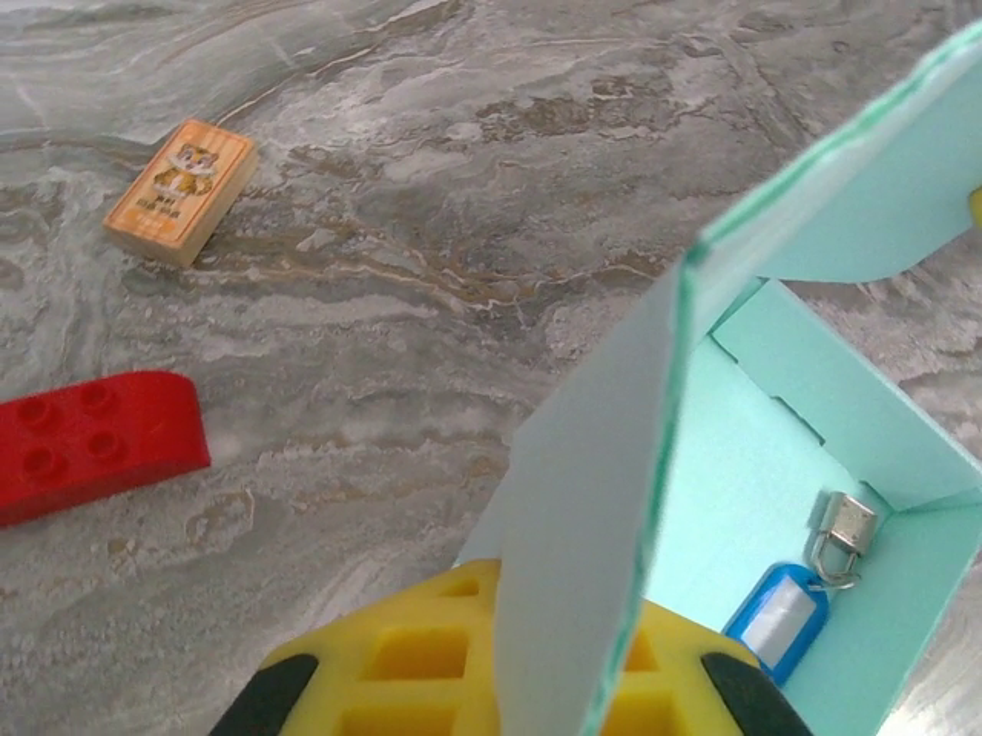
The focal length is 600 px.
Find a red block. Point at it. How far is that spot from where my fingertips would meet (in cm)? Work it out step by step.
Where the fingertips would meet: at (507, 595), depth ≈ 9.3 cm
Red block: at (92, 445), depth ≈ 17.5 cm
Forward = object depth − fingertip depth = 17.5 − 9.3 = 8.2 cm
Right of the fingertips ≈ -12.0 cm
Down from the fingertips ≈ -1.3 cm
Distance = √(forward² + right² + down²) = √(8.2² + (-12.0)² + (-1.3)²) = 14.6 cm
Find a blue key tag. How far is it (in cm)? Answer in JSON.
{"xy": [775, 615], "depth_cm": 20.5}
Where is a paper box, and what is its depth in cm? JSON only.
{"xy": [861, 445], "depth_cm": 22.3}
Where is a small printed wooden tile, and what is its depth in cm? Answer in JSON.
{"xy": [180, 190], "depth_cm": 22.7}
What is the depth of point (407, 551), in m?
0.199
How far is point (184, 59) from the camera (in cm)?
27.6
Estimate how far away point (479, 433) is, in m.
0.221
